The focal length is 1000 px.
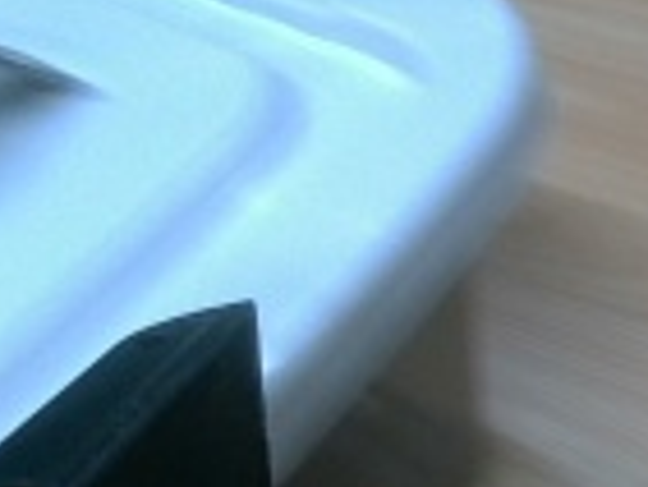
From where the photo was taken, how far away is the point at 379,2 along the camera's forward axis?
0.197 metres

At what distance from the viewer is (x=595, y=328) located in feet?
0.943

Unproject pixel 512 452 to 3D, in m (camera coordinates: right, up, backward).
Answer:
(0.051, -0.057, -0.267)

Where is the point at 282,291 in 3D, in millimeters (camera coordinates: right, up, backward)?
(-6, -8, -158)

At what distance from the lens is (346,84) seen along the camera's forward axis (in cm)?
19.1

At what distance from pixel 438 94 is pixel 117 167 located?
0.193ft

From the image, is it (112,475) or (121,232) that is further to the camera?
(121,232)

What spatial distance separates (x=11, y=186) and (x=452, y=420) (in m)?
0.136

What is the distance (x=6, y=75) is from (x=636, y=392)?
0.566 ft

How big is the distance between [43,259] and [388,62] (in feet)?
0.226

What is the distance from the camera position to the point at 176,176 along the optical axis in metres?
0.186

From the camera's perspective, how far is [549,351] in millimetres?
286

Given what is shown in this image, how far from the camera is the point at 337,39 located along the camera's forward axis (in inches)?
7.82

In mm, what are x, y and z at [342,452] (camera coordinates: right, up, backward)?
(6, -58, -280)

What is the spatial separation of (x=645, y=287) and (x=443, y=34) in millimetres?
140

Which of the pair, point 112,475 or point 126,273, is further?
point 126,273

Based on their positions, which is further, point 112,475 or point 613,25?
point 613,25

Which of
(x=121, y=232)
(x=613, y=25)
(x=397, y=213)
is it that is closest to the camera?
(x=397, y=213)

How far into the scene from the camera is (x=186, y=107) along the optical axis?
19.8 cm

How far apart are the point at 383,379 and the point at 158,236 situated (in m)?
0.130

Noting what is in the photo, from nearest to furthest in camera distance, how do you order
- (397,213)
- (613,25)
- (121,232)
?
1. (397,213)
2. (121,232)
3. (613,25)

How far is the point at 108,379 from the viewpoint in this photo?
0.082 m

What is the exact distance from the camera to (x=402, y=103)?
180 millimetres
